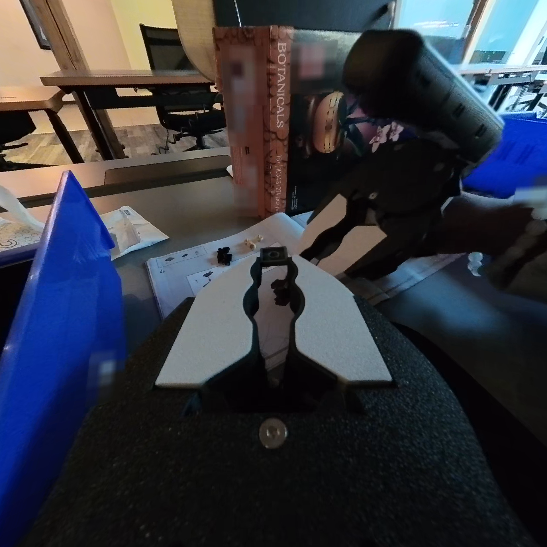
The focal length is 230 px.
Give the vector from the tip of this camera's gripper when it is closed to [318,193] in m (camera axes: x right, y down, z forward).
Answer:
(0.066, -0.109, 0.190)

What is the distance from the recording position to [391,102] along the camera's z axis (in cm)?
11.4

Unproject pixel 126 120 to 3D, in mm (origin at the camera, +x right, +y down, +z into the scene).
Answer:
(-2262, -2363, 3535)

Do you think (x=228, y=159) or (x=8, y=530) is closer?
(x=8, y=530)

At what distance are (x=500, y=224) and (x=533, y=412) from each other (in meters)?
0.132

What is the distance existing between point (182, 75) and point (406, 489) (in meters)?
1.800

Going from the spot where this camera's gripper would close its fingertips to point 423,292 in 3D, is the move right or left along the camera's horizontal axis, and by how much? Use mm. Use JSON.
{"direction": "right", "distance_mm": 150}

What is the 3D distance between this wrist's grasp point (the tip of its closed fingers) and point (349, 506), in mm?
116

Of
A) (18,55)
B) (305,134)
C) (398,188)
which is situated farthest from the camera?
(18,55)

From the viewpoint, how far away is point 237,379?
0.228 feet

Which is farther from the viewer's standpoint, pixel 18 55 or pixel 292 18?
pixel 18 55

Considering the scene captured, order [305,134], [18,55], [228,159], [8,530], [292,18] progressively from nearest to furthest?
[8,530] < [305,134] < [292,18] < [228,159] < [18,55]

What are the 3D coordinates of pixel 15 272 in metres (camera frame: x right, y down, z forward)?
(-0.160, -0.001, 0.142)

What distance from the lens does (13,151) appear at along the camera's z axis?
2.629 m

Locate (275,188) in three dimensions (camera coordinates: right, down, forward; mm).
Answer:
(3, -110, 296)

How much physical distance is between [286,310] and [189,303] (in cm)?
12.9

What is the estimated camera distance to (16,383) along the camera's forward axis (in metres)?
0.060

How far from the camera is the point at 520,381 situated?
0.548 ft

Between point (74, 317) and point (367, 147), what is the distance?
1.209 feet

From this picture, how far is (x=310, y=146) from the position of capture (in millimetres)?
282

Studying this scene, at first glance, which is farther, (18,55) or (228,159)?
(18,55)

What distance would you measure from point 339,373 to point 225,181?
1.413ft

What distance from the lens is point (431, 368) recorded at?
6.6 cm

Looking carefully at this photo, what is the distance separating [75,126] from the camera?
3.352 meters

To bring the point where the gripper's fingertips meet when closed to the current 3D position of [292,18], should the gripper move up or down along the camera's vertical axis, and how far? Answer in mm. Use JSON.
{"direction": "up", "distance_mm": 322}

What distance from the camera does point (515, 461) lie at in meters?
0.125

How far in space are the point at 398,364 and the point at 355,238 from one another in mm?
128
